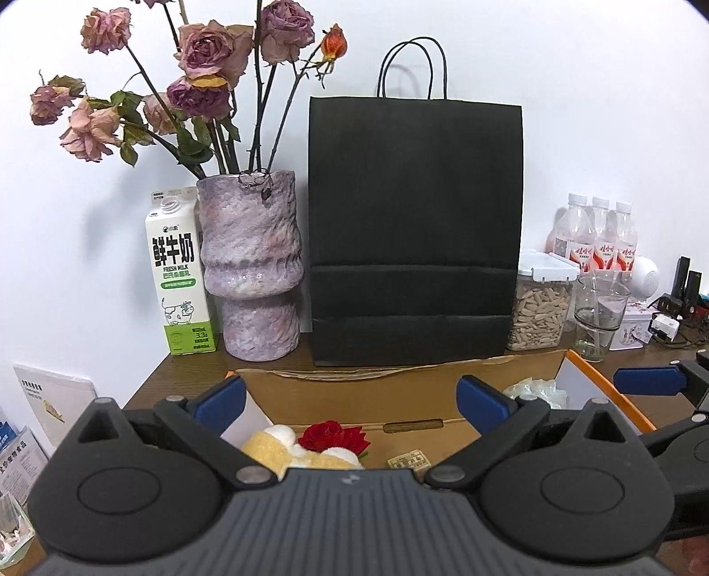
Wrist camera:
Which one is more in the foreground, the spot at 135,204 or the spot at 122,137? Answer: The spot at 122,137.
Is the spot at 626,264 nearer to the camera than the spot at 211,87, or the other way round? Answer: The spot at 211,87.
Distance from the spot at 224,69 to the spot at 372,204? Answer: 215 mm.
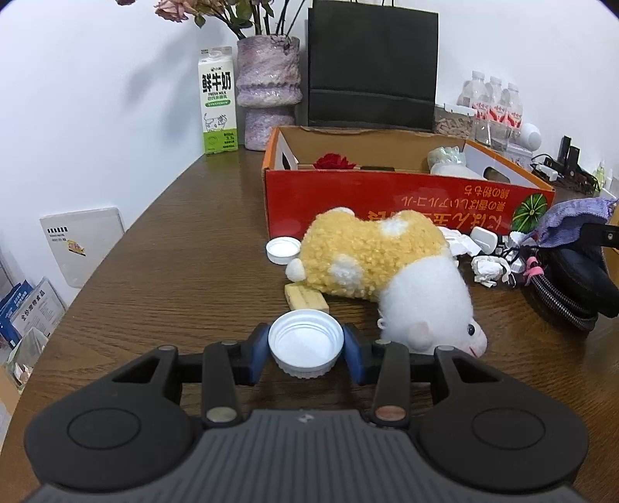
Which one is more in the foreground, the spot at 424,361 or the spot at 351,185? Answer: The spot at 424,361.
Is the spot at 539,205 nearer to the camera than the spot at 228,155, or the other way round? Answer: The spot at 539,205.
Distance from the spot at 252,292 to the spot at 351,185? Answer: 116 mm.
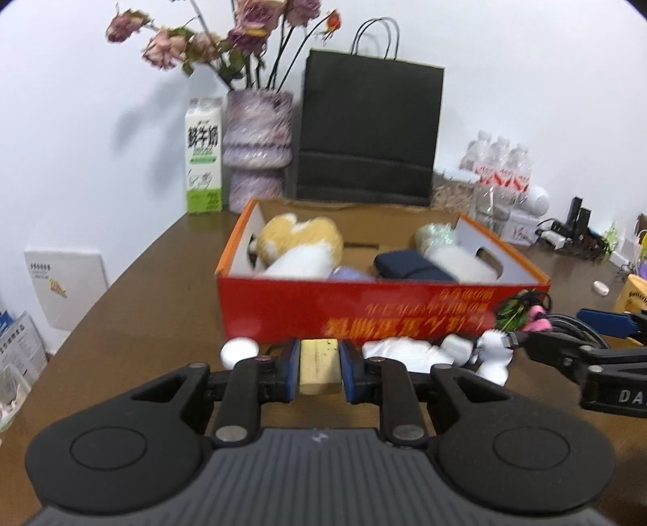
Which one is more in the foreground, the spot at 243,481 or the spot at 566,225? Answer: The spot at 243,481.
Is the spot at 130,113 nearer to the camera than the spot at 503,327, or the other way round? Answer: The spot at 503,327.
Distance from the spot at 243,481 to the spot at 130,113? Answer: 789 mm.
